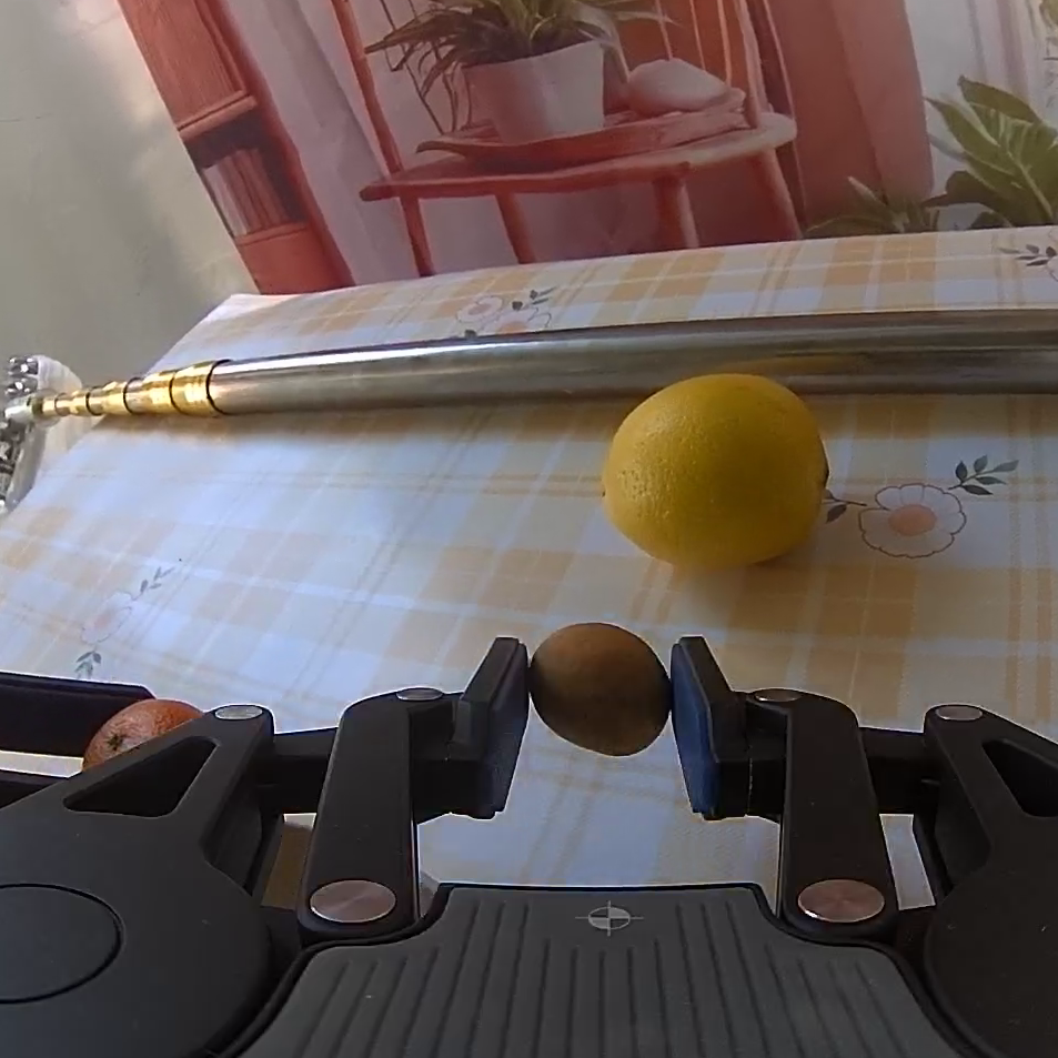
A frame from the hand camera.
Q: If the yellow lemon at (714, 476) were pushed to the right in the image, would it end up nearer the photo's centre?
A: no
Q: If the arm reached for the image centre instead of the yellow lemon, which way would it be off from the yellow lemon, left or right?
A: left
